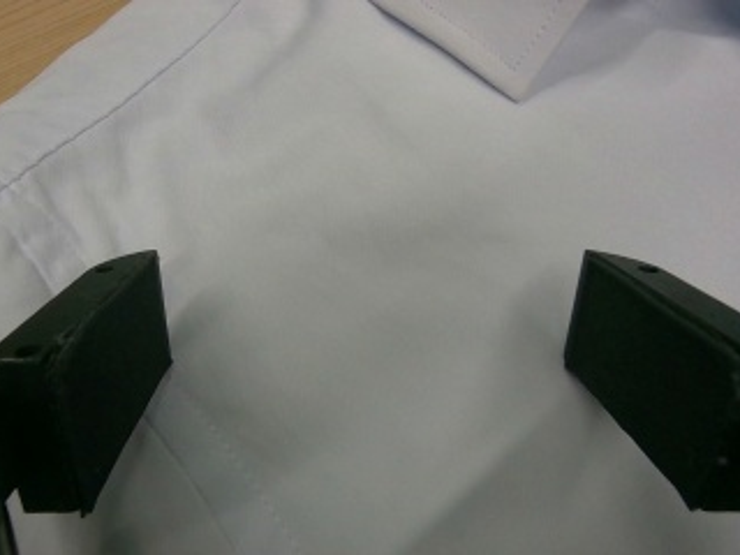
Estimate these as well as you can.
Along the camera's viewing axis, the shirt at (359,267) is 11 cm out.
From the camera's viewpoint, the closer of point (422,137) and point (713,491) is point (713,491).
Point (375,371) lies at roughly 10 cm from the camera.
